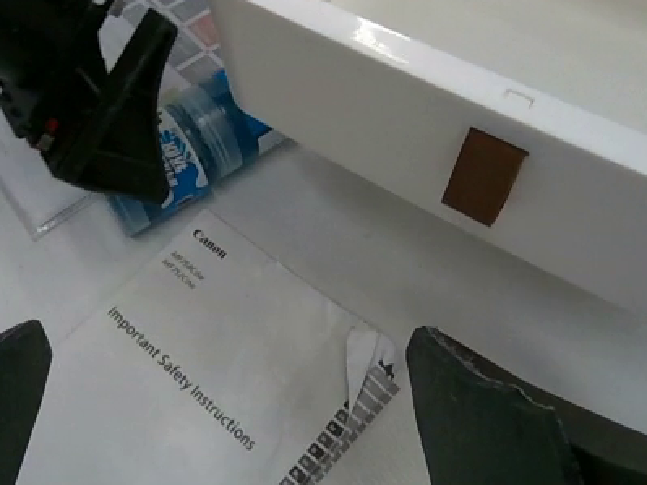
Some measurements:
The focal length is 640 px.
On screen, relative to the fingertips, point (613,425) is lower.
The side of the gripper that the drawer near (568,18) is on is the right.
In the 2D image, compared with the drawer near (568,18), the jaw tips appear lower.
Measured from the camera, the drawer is 28.4 cm away.
